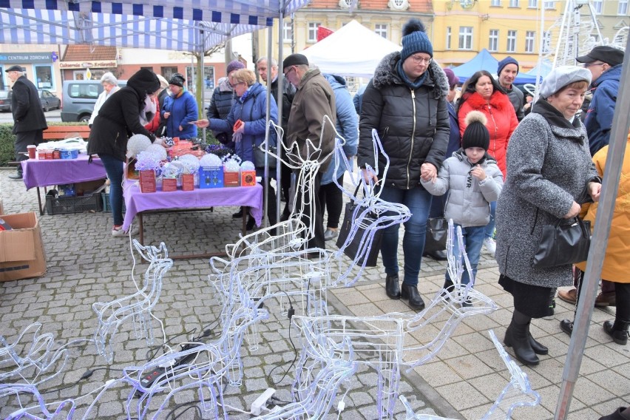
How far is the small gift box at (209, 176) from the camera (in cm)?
449.6
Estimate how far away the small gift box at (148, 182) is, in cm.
432.0
